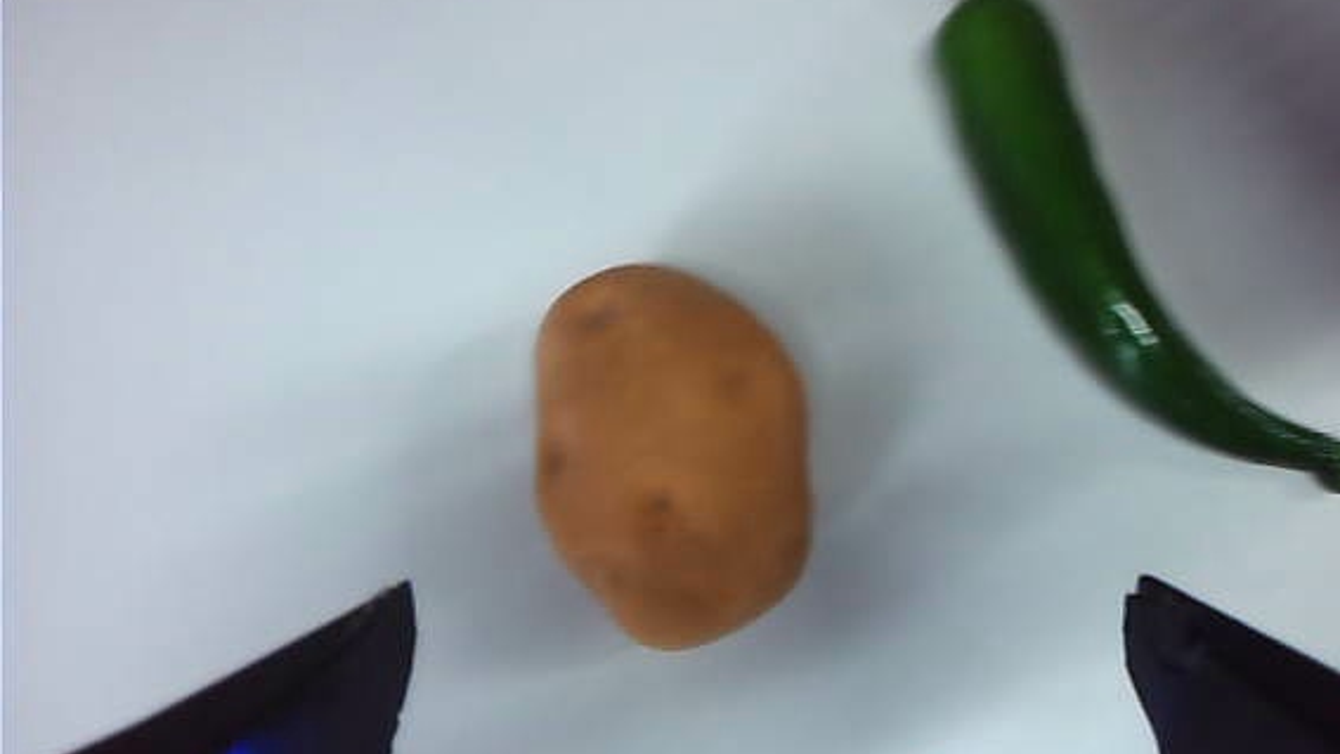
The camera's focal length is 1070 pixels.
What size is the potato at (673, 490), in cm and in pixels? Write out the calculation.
Real size: about 8.5 cm
Opposite edges: (673, 268), (673, 648)
Size in the image = 648 - 268 = 380 px
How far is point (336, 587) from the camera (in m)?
0.279
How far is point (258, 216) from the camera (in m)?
0.302
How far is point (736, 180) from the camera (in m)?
0.296
